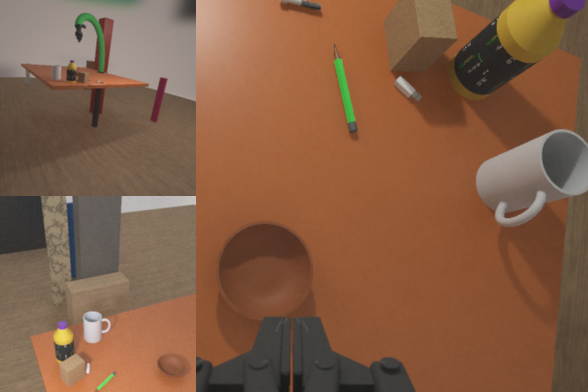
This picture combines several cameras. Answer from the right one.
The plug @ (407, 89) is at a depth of 54.4 cm.
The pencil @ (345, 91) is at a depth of 50.6 cm.
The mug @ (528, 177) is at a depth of 49.6 cm.
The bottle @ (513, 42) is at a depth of 49.4 cm.
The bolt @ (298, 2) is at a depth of 50.5 cm.
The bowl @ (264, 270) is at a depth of 42.5 cm.
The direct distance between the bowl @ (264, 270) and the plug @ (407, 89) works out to 28.1 cm.
